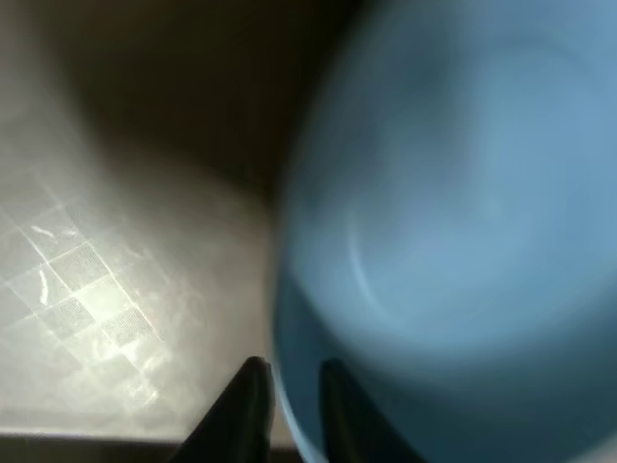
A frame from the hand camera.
What's the range from the camera to pixel (424, 18)? Roughly is fine. Around 13 cm.
what is distance of pixel (351, 206) to the camera
Roughly is fine. Its depth is about 14 cm.
What is the direct line distance between pixel (3, 324) and pixel (440, 116)? Roughly is fine. Just about 15 cm.
Depth reading at pixel (55, 75)? Roughly is fine. That's 10 cm.
Let me know the depth of pixel (43, 414). Roughly is fine. 14 cm.
Are the camera and pixel (124, 225) separated by more than 29 cm? no
